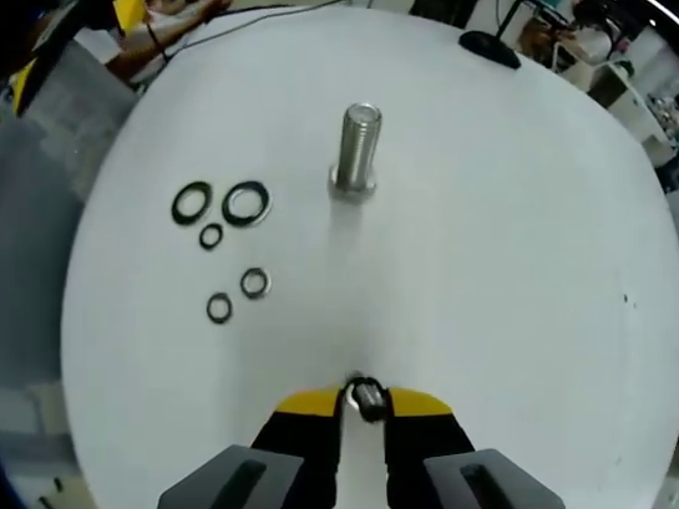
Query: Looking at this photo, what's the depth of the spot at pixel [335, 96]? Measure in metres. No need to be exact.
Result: about 0.20 m
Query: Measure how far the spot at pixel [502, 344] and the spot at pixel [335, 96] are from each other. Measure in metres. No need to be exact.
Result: about 0.24 m
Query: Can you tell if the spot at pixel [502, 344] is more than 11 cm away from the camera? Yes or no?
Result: yes
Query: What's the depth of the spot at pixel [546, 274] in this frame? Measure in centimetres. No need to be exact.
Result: about 16 cm
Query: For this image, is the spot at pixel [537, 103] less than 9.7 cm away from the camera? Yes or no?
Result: no
